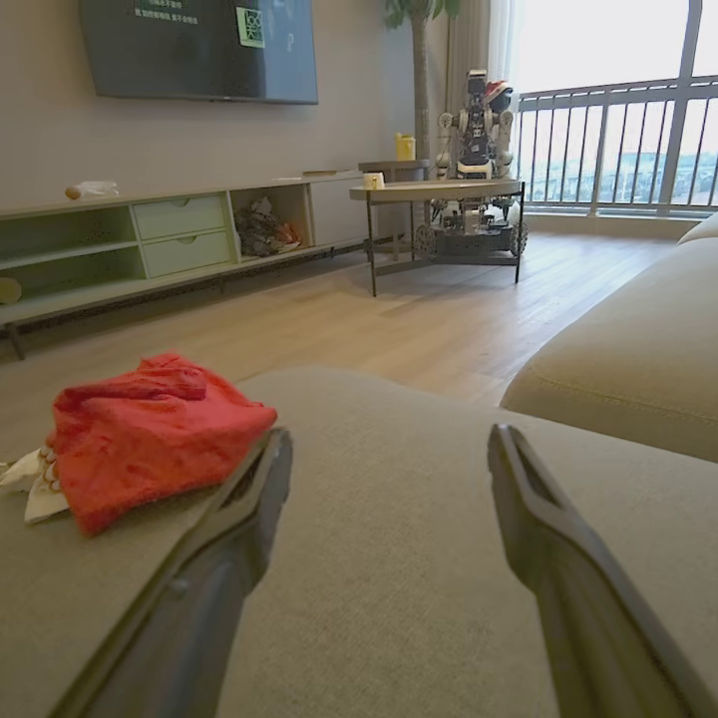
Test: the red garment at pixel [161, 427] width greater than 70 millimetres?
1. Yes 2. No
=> 1
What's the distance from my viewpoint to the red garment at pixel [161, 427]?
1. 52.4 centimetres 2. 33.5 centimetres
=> 2
